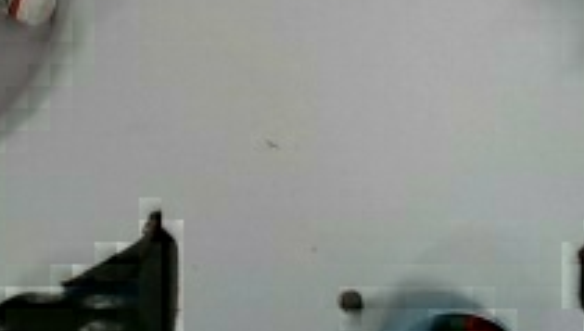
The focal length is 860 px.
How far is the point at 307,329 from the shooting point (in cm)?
61.3

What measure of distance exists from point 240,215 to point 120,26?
0.514 feet

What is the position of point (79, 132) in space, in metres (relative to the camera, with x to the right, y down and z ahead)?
(-0.147, -0.023, 0.585)

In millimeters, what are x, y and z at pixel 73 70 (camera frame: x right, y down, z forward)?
(-151, -65, 582)

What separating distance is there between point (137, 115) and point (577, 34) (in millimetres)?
320

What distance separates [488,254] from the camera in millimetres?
630

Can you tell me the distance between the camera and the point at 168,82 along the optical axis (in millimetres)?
593

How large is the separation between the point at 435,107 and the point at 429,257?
106mm

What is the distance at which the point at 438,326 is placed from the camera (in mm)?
609

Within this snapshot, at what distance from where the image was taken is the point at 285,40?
0.61 meters

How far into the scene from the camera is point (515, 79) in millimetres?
630

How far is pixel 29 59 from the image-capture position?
57.2 centimetres

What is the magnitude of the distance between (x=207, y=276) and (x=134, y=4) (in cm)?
19.7

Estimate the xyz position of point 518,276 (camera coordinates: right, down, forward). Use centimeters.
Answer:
(15.8, 7.7, 63.3)

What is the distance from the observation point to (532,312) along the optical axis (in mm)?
637

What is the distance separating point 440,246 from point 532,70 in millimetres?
142

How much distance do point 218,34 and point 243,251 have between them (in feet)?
0.50

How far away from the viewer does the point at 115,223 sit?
0.59 meters
